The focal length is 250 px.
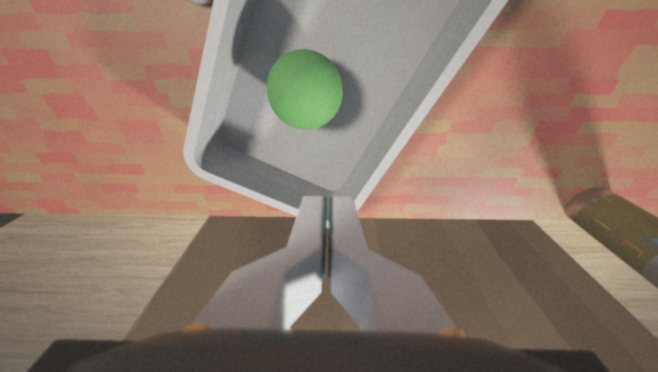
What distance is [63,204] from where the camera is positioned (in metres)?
0.292

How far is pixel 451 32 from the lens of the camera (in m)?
0.170

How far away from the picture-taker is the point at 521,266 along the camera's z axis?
25.93 inches

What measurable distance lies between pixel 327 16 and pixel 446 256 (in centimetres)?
68.5

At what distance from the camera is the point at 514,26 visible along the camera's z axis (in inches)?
7.46

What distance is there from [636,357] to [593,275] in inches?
56.43

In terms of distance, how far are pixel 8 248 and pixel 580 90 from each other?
254.3cm

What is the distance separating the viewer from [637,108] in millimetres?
218

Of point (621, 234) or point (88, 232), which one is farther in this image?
point (88, 232)

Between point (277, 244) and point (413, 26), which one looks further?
point (277, 244)

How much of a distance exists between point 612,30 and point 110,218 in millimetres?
1842

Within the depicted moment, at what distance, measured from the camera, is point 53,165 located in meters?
0.264

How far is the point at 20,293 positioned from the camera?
5.671 ft

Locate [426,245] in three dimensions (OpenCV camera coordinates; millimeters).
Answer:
(286, 175, 728)

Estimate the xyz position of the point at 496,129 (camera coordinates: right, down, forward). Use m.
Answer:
(0.157, -0.053, 0.231)

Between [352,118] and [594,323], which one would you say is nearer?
[352,118]

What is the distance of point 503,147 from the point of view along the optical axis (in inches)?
9.48
